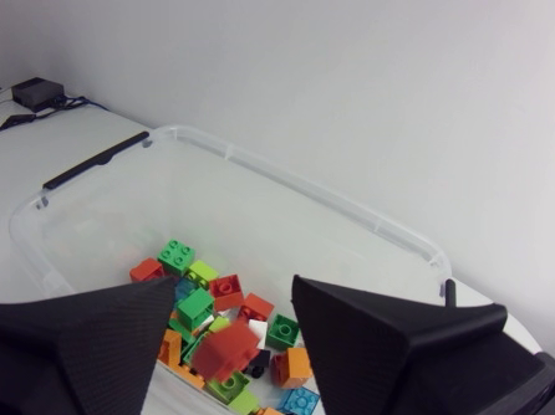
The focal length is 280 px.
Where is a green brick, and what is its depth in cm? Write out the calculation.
Location: (176, 256)
Endpoints: (163, 250), (188, 266)
Apparent span = √((188 - 163)² + (266 - 250)²) = 30 px
True span ≈ 3.3 cm
Distance from the camera = focal length × true span / apparent span = 280 × 3.3 / 30 = 30.8 cm
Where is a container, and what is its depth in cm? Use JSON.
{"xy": [187, 188], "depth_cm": 28.2}
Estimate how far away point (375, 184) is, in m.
0.440
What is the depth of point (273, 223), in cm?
24.9
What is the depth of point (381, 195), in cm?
44.2
